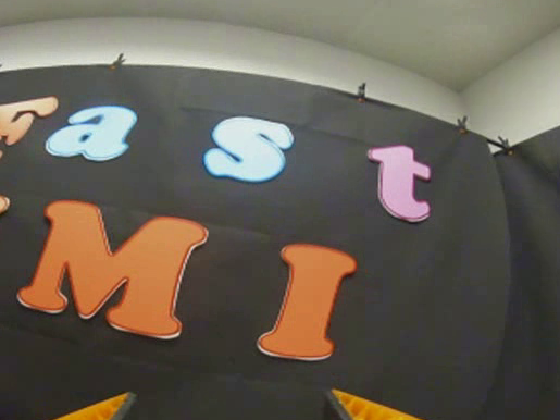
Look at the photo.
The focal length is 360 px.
Need depth of the spot at pixel 122,319 from the camera. (in mm) A rough figure will do. Answer in JSON.

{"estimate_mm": 631}

Compute the depth of the spot at pixel 197,206 in camera coordinates. (in mm) A rough figure will do. Answer in JSON.

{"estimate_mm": 776}

How far is the spot at pixel 414,411 from me, looking through this camera, in mm? A rough figure will do. Answer in JSON.

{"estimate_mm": 656}

How far is the spot at pixel 46,326 from me, looking through this camera, in mm? A rough figure will do. Answer in JSON.

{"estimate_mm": 588}

Give me the range from the camera to the spot at pixel 197,404. (in mm) A rough figure will do. Answer in JSON.

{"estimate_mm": 583}

